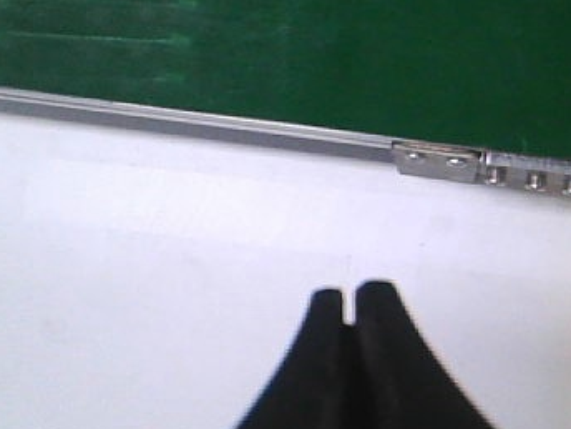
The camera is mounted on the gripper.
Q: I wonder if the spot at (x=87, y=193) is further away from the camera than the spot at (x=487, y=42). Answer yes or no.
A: Yes.
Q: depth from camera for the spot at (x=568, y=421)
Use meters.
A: 0.346
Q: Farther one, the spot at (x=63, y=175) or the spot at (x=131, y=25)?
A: spot at (x=63, y=175)
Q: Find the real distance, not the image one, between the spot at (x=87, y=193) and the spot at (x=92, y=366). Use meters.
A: 0.077
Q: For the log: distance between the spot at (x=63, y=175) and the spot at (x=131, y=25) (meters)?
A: 0.102
